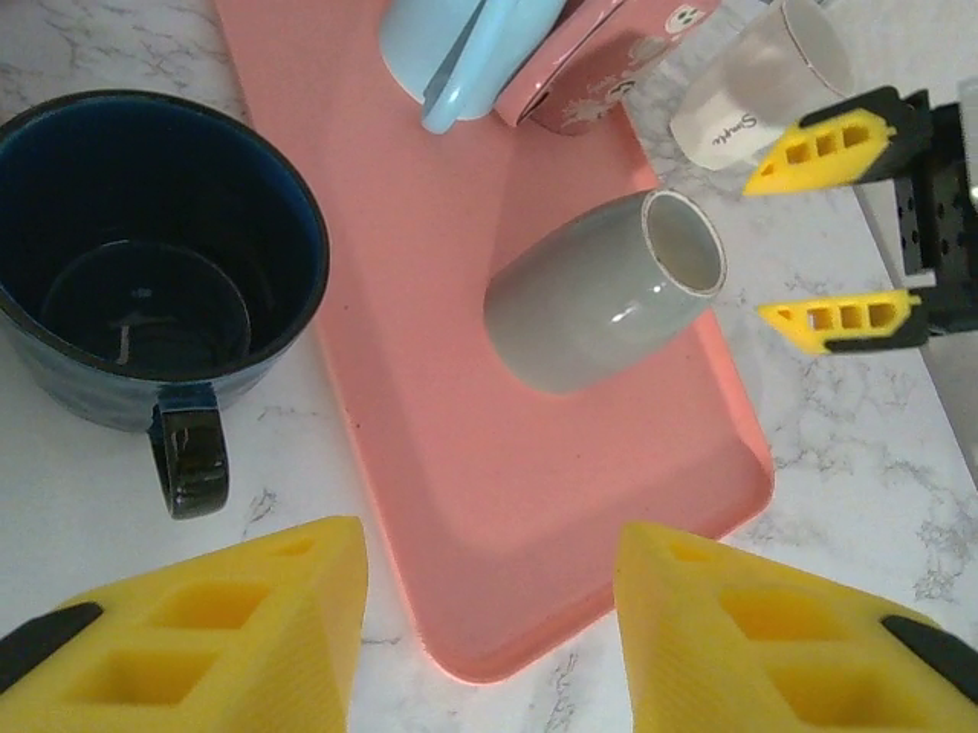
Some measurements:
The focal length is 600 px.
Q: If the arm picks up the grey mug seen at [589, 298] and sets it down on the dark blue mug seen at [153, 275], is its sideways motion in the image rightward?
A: no
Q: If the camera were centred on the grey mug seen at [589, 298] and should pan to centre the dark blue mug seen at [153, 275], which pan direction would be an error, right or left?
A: right
